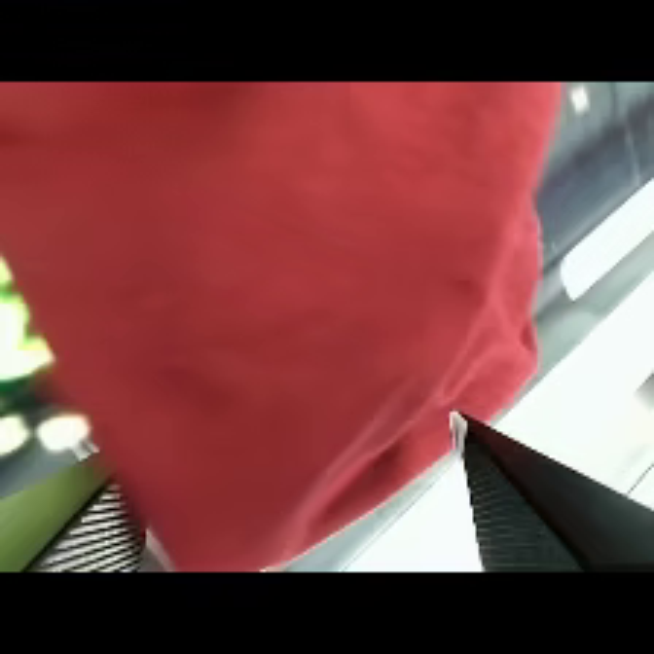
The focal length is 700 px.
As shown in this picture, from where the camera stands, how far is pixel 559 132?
29.3cm

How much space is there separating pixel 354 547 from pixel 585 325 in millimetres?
149

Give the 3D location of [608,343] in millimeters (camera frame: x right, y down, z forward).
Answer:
(144, 2, 333)

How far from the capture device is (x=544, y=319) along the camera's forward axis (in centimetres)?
30.8

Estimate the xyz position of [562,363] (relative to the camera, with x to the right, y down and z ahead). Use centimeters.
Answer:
(11.6, 1.1, 31.8)

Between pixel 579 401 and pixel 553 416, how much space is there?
18 millimetres

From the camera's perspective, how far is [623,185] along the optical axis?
322mm

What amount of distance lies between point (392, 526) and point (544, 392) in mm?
94

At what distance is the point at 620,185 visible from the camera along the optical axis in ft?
1.054

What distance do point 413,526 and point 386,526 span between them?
1.4 centimetres

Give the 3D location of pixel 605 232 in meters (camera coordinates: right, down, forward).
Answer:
(0.138, -0.049, 0.322)

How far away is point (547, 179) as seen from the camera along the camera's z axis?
0.295 meters

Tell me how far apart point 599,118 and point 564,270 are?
0.219 ft

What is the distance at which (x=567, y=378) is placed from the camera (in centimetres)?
32.0

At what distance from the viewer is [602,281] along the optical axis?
12.84 inches

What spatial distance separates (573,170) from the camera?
0.302m

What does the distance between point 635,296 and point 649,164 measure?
0.062 meters

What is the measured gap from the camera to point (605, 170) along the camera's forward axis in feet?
1.029
